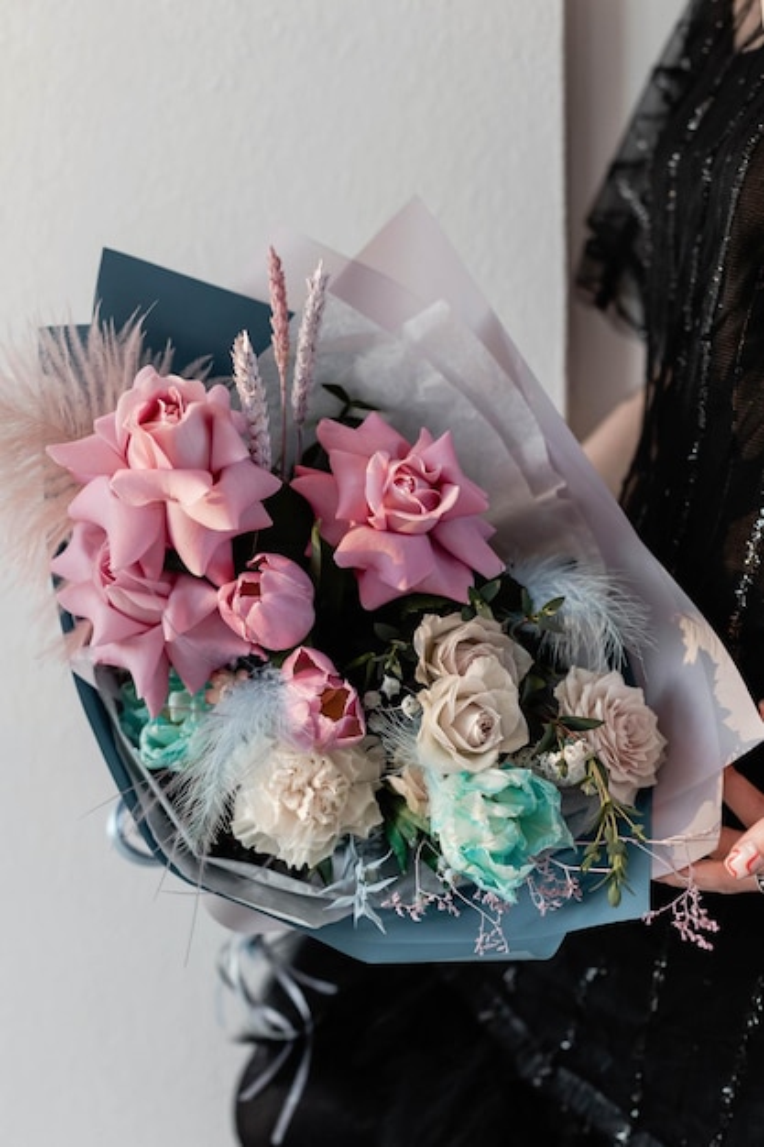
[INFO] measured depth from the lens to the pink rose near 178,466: 773 mm.
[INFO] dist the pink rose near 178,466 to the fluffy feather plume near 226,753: 159 mm.
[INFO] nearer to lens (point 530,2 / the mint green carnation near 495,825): The mint green carnation near 495,825.
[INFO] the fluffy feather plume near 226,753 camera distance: 827 mm.
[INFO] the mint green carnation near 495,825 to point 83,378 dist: 324 mm.
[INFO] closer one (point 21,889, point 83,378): Point 83,378.
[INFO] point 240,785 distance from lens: 834 mm.
